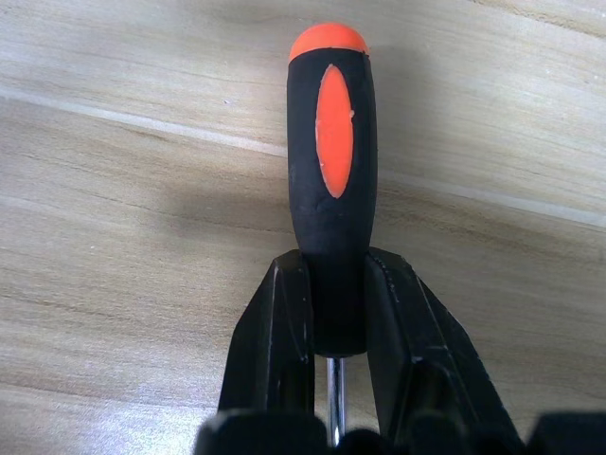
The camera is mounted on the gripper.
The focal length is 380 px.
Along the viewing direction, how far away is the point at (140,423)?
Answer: 101 millimetres
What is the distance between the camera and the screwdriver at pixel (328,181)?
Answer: 89 millimetres
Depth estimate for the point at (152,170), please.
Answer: 112 millimetres
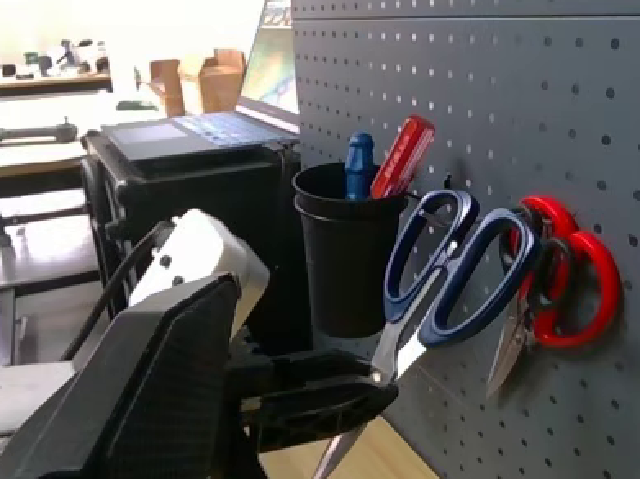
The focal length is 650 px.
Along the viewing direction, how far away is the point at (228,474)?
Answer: 275 millimetres
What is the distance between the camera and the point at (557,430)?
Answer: 394 millimetres
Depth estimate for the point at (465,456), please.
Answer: 511 millimetres
